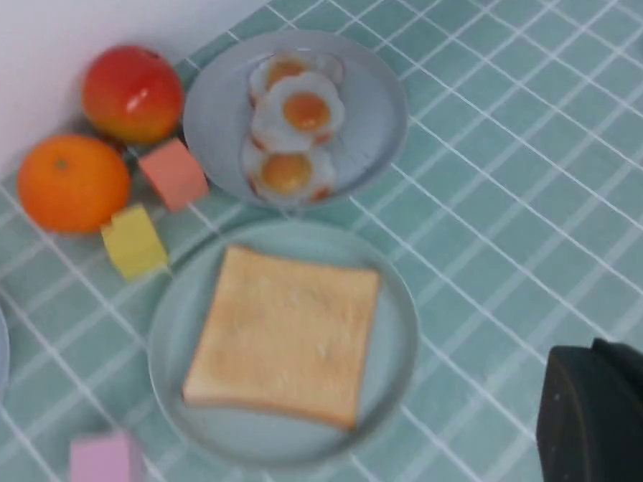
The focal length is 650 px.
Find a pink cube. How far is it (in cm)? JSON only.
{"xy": [105, 455], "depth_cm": 39.3}
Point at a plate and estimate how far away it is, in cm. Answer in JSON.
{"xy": [262, 441], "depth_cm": 42.9}
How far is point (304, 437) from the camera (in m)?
0.43
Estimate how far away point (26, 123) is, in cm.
51.4
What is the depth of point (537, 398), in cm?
45.9
